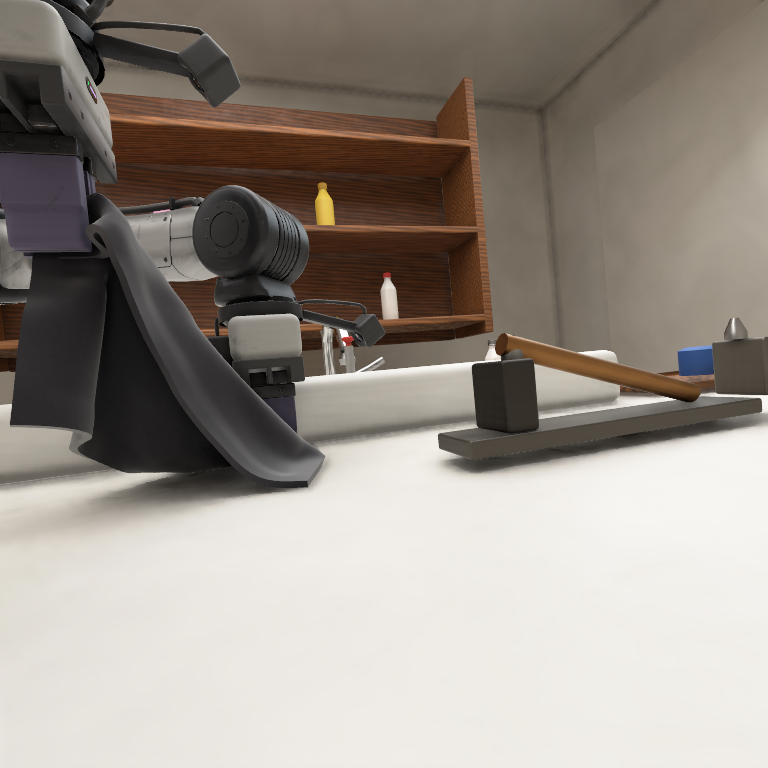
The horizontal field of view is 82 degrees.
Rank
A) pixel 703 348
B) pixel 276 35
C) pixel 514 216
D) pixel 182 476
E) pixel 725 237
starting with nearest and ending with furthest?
pixel 182 476, pixel 703 348, pixel 725 237, pixel 276 35, pixel 514 216

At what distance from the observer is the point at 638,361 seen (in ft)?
7.798

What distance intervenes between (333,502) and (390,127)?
2306mm

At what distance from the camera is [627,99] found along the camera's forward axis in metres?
2.355

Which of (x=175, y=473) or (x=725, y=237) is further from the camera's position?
(x=725, y=237)

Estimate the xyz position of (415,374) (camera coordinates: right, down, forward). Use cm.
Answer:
(3.5, -1.1, 48.9)

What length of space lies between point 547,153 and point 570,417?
10.598 ft

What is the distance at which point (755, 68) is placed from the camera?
1730 mm

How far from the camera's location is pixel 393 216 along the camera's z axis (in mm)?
2139

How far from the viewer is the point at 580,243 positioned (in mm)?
2773

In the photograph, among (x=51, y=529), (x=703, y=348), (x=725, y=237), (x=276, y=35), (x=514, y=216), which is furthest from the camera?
(x=514, y=216)

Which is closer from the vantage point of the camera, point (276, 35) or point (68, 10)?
point (68, 10)

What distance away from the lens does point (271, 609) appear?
132mm

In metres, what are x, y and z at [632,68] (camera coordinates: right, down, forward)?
(1.305, -1.656, 2.309)

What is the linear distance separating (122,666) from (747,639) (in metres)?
0.149

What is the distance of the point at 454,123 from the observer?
200.4 centimetres

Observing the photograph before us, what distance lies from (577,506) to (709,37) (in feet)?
8.885

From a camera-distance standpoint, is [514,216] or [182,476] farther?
[514,216]

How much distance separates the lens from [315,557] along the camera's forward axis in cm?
16.7

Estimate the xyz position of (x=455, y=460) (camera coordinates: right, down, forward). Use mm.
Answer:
(51, 55, 315)

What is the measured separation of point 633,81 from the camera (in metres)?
2.311

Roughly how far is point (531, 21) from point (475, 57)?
324 millimetres

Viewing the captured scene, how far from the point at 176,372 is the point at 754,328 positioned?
228.8cm
